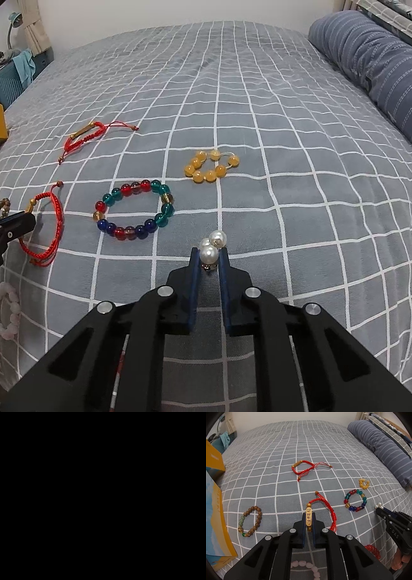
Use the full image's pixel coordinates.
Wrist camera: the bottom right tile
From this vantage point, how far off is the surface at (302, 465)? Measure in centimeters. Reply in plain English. Along the camera's viewing axis, the surface at (302, 465) is 21.3 centimeters out.
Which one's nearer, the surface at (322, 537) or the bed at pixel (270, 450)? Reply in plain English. Between the bed at pixel (270, 450) and the surface at (322, 537), the nearer to the camera turns out to be the surface at (322, 537).
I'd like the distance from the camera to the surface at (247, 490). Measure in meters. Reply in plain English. From the lens, the surface at (247, 490) is about 0.155 meters away.
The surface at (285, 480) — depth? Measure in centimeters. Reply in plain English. In camera coordinates, the surface at (285, 480) has a depth of 17.8 centimeters.
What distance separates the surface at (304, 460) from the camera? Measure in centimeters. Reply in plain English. The range from the camera to the surface at (304, 460) is 22.0 centimeters.
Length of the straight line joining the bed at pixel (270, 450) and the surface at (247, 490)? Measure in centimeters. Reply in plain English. The direct distance between the bed at pixel (270, 450) and the surface at (247, 490) works out to 21.9 centimeters.
